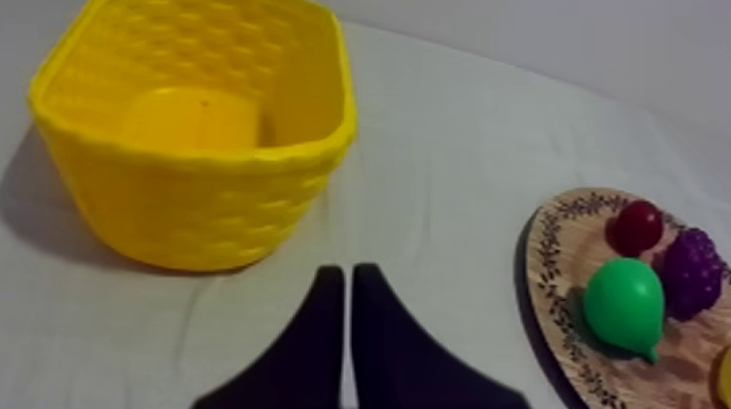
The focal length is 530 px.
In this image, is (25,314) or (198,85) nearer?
(25,314)

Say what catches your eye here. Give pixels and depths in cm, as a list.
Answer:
- yellow basket (199, 209): 28.5 cm
- grey-white cloth (455, 161): 52.8 cm
- round wooden board (554, 276): 42.1 cm

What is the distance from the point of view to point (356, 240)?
16.18 inches

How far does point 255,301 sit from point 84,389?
0.129m

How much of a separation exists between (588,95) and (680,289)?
42.8 cm

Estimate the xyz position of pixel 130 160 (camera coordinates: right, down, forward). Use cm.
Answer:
(-12.1, -2.2, 25.0)

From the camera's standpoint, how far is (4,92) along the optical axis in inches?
16.36

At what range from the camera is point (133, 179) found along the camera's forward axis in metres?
0.262

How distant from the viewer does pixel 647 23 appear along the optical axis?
0.705 metres

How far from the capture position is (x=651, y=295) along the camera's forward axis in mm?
363

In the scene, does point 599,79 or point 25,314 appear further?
point 599,79

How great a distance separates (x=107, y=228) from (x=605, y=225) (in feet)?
1.511

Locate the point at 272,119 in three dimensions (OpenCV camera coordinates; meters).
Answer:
(-0.084, -0.077, 0.466)

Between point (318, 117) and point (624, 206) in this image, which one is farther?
point (624, 206)

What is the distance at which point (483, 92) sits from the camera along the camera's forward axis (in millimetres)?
662

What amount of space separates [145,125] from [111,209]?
160mm

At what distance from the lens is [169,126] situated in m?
0.433

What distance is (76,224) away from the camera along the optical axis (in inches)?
13.58
